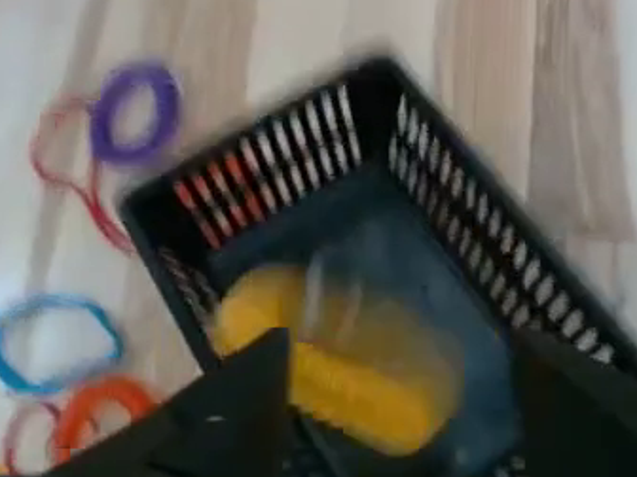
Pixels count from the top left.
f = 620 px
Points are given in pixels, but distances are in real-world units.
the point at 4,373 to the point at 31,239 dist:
66 mm.
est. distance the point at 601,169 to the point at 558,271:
74 mm.
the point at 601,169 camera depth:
235 mm.
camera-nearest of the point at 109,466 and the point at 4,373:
The point at 109,466.
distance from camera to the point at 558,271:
184 mm.
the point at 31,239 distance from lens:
310 mm.
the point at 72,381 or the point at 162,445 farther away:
The point at 72,381.
